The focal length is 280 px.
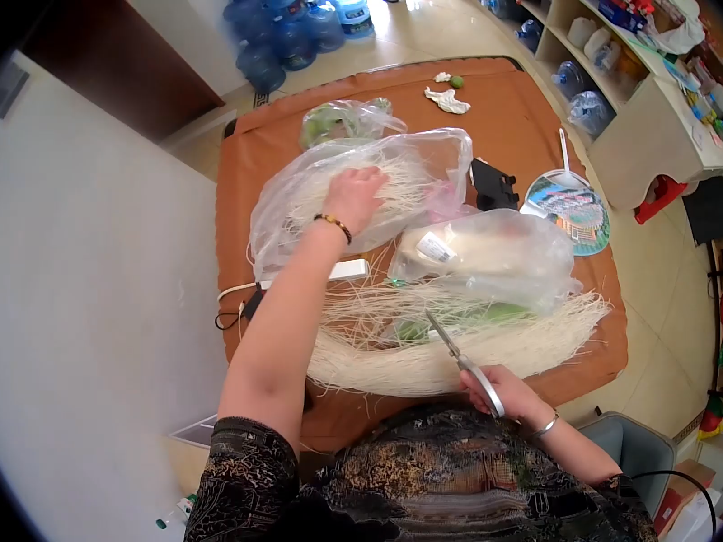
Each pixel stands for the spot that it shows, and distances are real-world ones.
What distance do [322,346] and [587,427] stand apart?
1.317 metres

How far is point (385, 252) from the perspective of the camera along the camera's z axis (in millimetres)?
562

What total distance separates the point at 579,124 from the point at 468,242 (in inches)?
57.35

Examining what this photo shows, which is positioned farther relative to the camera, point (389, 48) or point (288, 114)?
point (389, 48)

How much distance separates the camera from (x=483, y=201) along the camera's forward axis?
1.773ft

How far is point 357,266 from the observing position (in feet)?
1.769

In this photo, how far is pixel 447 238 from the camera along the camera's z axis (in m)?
0.456

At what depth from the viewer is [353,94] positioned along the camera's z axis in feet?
2.129

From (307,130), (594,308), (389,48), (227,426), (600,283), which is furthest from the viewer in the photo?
(389,48)

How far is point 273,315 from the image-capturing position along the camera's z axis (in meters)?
0.290

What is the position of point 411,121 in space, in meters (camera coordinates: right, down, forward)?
(0.121, -0.378, 0.622)

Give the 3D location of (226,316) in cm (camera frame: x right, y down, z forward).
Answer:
(-33.5, 11.1, 62.7)

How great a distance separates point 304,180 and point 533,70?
1.975 m

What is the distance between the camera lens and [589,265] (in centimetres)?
46.7

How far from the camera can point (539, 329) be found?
0.405 m

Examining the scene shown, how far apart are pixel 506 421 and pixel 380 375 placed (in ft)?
0.743

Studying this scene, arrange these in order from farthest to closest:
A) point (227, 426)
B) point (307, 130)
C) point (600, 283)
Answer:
1. point (307, 130)
2. point (600, 283)
3. point (227, 426)

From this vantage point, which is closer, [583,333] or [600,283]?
[583,333]

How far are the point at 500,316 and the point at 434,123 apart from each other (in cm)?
48.4

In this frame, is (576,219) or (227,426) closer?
(227,426)

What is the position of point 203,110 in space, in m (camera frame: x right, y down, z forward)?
(-1.477, -1.465, 1.942)

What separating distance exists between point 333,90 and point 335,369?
0.701 m

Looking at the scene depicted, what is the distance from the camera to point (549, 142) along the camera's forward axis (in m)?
0.518
